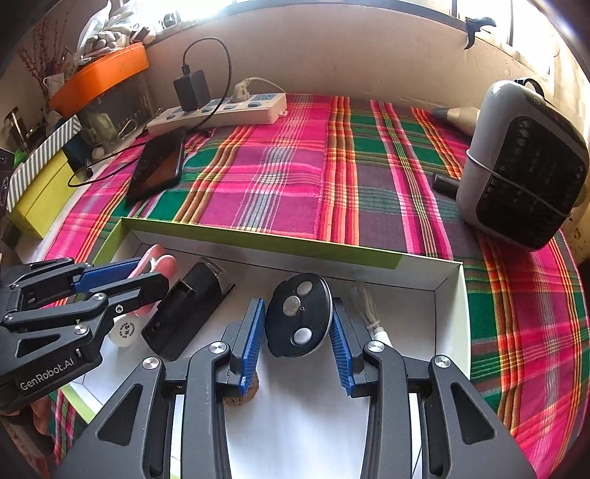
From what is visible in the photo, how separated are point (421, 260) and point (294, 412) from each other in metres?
0.10

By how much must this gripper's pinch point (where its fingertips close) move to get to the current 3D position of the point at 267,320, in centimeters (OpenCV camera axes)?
(-1.5, 0.2, -1.6)

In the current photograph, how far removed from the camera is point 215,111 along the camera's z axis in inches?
10.42

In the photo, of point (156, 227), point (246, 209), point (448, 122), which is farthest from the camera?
point (448, 122)

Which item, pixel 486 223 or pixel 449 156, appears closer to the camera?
pixel 486 223

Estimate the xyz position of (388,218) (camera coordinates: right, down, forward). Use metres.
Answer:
(0.073, -0.022, 0.161)

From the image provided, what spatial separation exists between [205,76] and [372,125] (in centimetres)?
35.4

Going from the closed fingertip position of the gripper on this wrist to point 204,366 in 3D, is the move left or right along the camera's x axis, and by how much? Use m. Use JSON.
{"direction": "left", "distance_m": 0.031}

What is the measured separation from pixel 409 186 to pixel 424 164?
56mm

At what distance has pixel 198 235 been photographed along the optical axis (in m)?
0.13

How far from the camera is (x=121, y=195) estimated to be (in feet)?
0.71

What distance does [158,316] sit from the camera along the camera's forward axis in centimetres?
10.8

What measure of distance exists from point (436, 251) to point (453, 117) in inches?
10.32

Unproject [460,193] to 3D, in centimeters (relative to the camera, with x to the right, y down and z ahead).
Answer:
(13.3, -4.2, 14.2)

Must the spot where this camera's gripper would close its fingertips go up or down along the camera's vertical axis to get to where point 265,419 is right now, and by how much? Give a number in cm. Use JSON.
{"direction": "down", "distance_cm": 5.2}

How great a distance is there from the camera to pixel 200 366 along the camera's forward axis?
6.5 centimetres

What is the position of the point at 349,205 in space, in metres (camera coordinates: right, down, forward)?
(0.043, -0.032, 0.172)

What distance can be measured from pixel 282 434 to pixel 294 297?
0.245 feet

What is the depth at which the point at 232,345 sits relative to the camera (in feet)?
0.26

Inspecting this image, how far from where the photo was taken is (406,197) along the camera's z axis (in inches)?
6.88

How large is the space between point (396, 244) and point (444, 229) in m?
0.05

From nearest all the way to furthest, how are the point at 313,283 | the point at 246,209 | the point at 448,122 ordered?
the point at 313,283, the point at 246,209, the point at 448,122

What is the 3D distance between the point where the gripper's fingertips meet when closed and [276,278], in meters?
0.02

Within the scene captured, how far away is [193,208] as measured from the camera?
0.602ft

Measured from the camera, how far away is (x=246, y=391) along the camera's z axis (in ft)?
0.21

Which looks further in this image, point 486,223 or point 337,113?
point 337,113

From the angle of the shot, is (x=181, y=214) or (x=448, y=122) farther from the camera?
(x=448, y=122)
